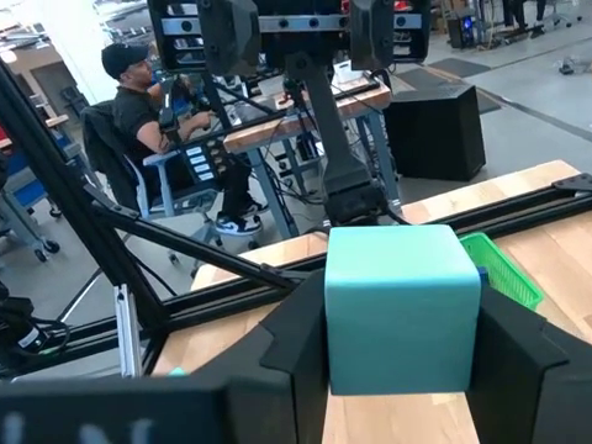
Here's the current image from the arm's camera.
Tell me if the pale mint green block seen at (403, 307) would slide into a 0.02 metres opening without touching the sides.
no
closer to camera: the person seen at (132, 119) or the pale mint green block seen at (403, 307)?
pale mint green block
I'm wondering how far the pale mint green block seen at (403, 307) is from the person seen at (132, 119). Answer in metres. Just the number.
2.163
